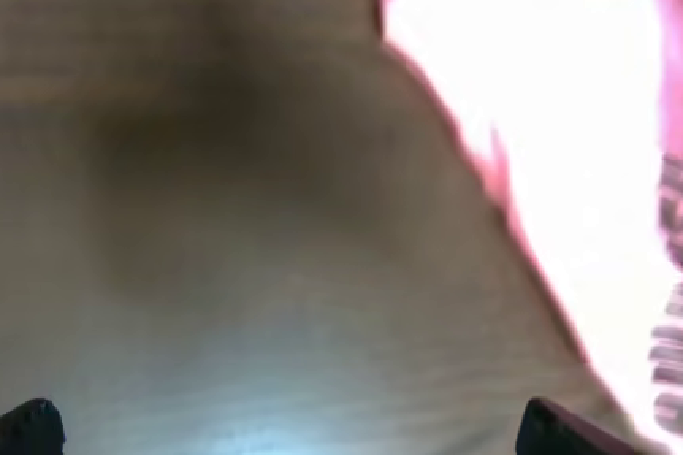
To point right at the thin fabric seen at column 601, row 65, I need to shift 17 cm to the right and 4 cm up.
